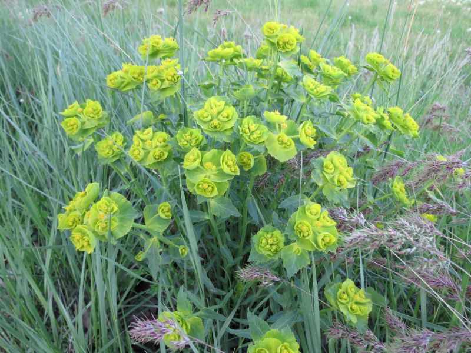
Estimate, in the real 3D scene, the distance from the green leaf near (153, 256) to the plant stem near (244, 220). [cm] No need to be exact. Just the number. 11
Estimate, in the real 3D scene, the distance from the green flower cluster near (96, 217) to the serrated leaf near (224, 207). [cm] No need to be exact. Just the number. 13
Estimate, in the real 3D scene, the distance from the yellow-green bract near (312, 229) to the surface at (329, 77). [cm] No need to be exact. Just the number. 21
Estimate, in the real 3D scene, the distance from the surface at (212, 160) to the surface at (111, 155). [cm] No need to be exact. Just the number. 13
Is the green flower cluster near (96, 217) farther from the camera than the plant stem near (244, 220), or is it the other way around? plant stem
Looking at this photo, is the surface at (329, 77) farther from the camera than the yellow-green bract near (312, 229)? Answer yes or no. yes
